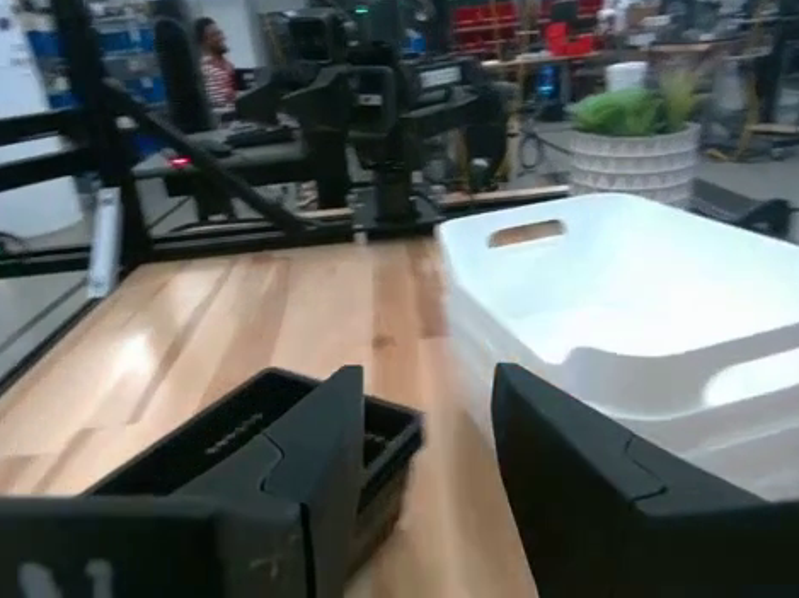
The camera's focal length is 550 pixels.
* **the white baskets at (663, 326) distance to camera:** 37.1 cm
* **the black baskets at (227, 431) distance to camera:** 31.6 cm
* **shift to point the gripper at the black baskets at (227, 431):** 9.6 cm to the left, 13.0 cm down
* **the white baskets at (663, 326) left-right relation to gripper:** right
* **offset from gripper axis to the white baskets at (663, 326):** 18.5 cm to the right, 9.5 cm down
